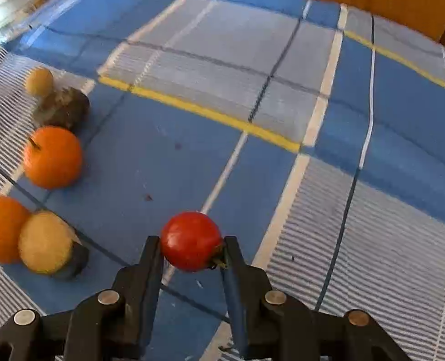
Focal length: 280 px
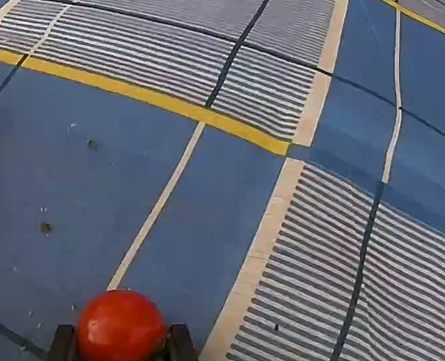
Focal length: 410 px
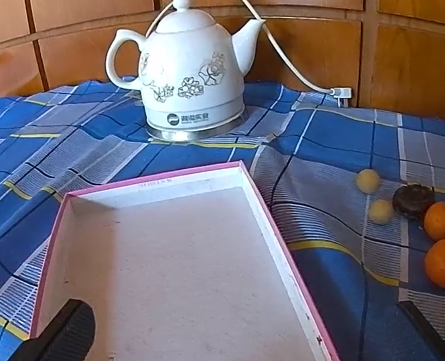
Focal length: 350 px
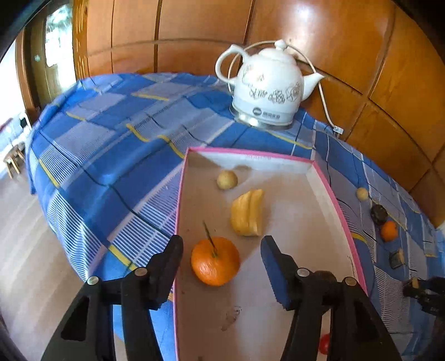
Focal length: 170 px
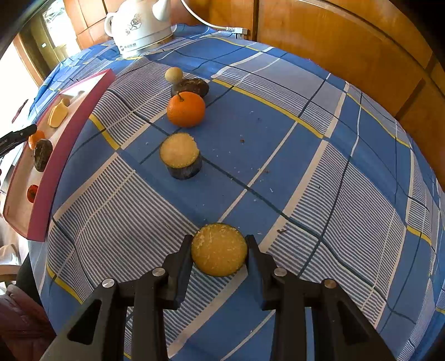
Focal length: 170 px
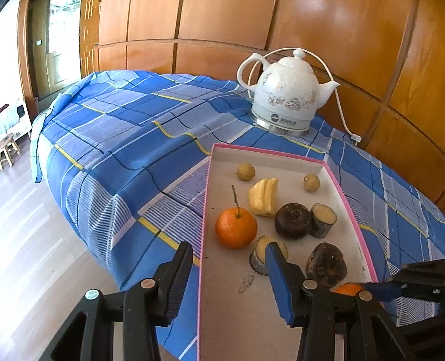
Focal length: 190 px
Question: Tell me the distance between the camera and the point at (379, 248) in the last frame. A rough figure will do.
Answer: 7 in.

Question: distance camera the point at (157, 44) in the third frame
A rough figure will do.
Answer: 17 in.

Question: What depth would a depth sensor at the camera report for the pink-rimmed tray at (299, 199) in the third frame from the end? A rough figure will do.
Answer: 8 in.

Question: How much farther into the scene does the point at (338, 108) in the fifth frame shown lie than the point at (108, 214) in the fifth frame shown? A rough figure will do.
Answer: 2 in.

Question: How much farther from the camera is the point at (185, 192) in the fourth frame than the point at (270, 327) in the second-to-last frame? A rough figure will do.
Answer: 3 in.

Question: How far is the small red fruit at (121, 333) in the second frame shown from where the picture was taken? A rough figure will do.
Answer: 4 in.

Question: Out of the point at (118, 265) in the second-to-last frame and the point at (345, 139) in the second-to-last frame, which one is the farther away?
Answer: The point at (345, 139) in the second-to-last frame.

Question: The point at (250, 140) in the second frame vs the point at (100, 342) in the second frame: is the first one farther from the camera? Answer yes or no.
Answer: Yes.

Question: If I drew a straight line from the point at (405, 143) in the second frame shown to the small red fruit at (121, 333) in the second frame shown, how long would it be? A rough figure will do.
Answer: 6 in.

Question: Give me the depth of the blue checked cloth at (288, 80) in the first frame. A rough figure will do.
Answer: 8 in.

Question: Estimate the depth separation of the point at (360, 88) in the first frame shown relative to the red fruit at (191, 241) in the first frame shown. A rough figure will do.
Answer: 3 in.

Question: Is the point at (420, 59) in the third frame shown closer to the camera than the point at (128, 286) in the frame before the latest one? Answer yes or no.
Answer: No.

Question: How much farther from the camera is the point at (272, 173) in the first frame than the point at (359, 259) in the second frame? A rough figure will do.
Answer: 1 in.

